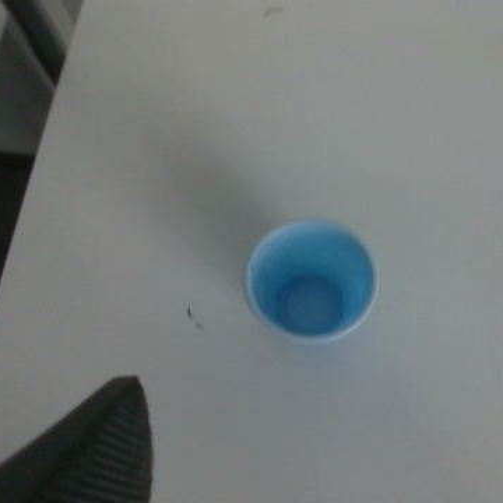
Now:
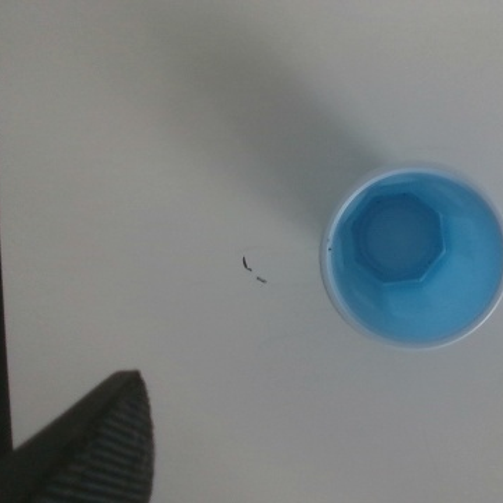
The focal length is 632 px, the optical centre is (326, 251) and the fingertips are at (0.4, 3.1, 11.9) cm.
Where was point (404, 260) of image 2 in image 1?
[312, 323]
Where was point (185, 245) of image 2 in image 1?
[144, 294]
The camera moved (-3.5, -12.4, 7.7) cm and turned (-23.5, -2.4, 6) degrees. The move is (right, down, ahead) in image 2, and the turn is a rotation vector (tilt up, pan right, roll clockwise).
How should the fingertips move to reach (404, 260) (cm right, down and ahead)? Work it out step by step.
Match in image 1: (312, 323)
Lens distortion: small
Without the rotation = (312, 323) rotated by (23.5, 2.4, -6) degrees = (333, 58)
Shift in y = 58 - 260 = -202 px
Pixels from centre = 58 - 251 = -193 px
Depth = (focal length * move down - pixels from centre * move ahead) / shift = (632 * (-12.4) - (-193) * 7.7) / (-202) = (-7836.8 - (-1486.1)) / (-202) = -6350.7 / (-202) = 31.4 cm
Right of the camera = (x - centre x) * depth / focal length = (404 - 326) * 31.4 / 632 = 3.9 cm
Down from the camera = (y - centre y) * depth / focal length = (260 - 251) * 31.4 / 632 = 0.4 cm
From the fingertips = (right, down, depth) - fingertips = (3.9, 0.4, 31.4) - (0.4, 3.1, 11.9) = (3.5, -2.7, 19.5) cm
If I closed now, would that point be between the fingertips? no
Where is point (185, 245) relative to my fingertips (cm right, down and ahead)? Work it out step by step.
Match in image 1: (144, 294)
Lens distortion: small
Without the rotation = (144, 294) rotated by (23.5, 2.4, -6) degrees = (156, 46)
Shift in y = 46 - 245 = -199 px
Pixels from centre = 46 - 251 = -205 px
Depth = (focal length * move down - pixels from centre * move ahead) / shift = (632 * (-12.4) - (-205) * 7.7) / (-199) = (-7836.8 - (-1578.5)) / (-199) = -6258.3 / (-199) = 31.4 cm
Right of the camera = (x - centre x) * depth / focal length = (185 - 326) * 31.4 / 632 = -7.0 cm
Down from the camera = (y - centre y) * depth / focal length = (245 - 251) * 31.4 / 632 = -0.3 cm
From the fingertips = (right, down, depth) - fingertips = (-7.0, -0.3, 31.4) - (0.4, 3.1, 11.9) = (-7.4, -3.4, 19.5) cm
If I closed now, would that point be between the fingertips? no
